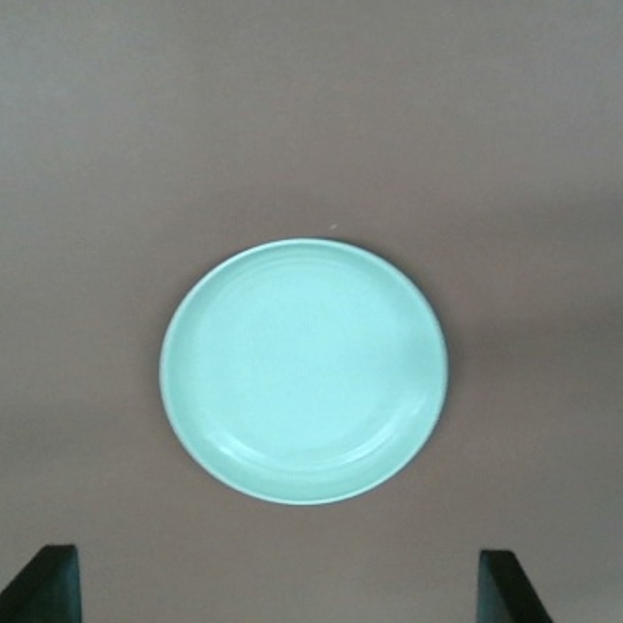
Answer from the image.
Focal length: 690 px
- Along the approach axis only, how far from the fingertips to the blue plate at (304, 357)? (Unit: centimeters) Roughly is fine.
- 33 cm
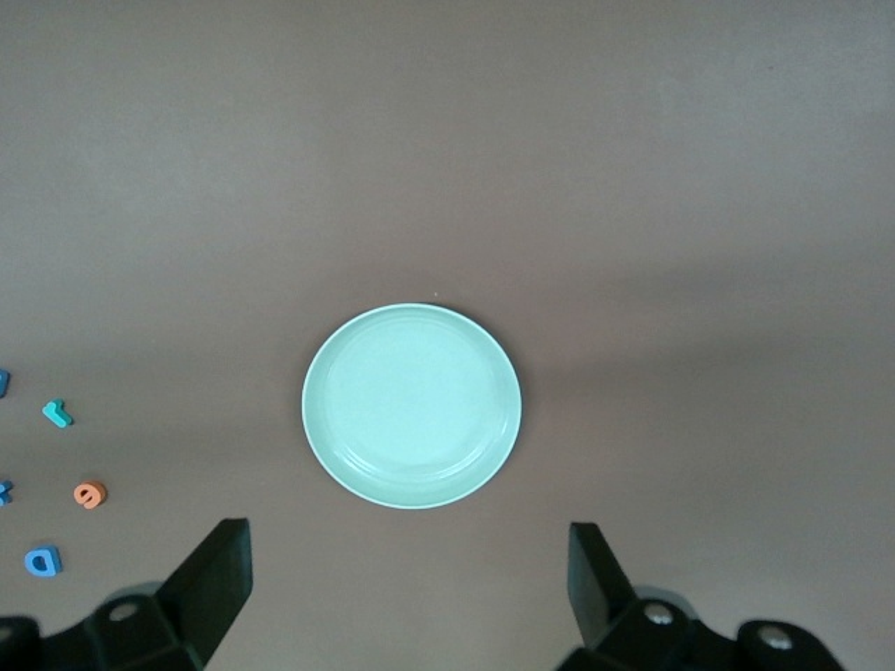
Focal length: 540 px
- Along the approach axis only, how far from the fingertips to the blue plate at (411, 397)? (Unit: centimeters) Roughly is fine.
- 34 cm
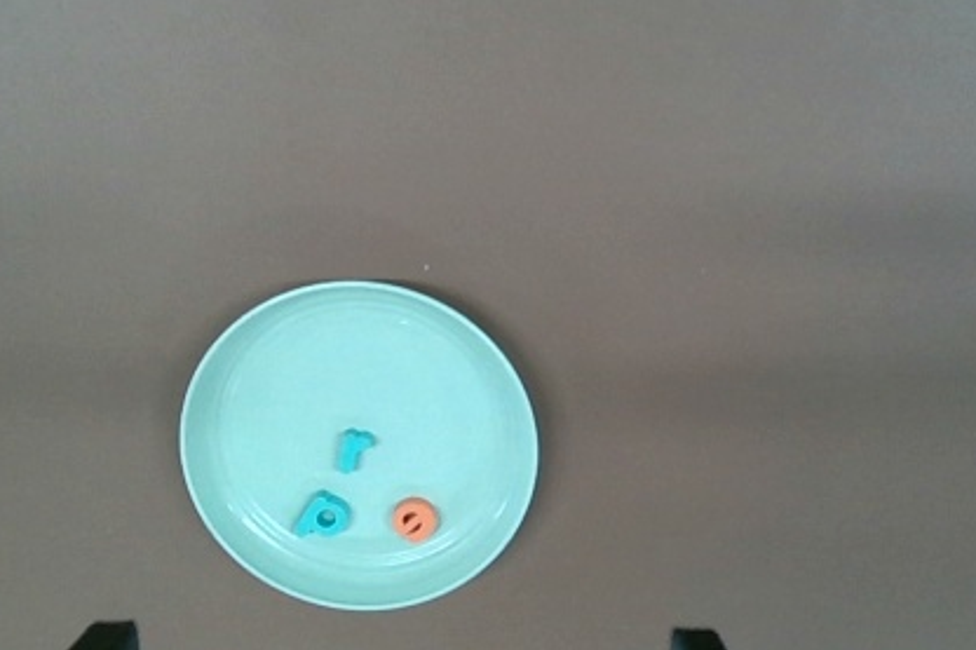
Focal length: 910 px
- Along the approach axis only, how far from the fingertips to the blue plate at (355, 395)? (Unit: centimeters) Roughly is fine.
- 35 cm
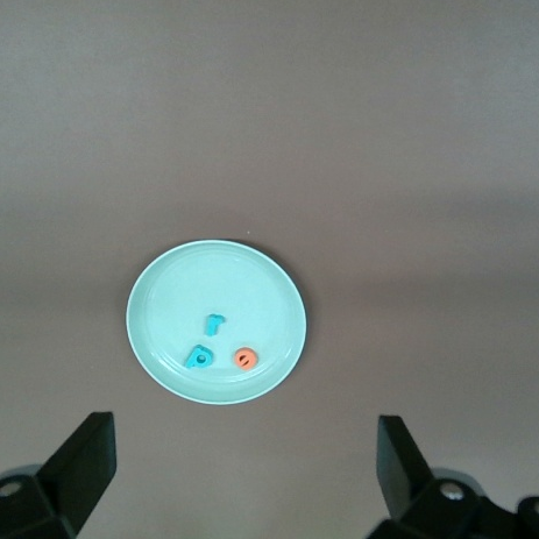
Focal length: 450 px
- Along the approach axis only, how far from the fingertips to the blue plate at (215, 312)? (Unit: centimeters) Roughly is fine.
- 34 cm
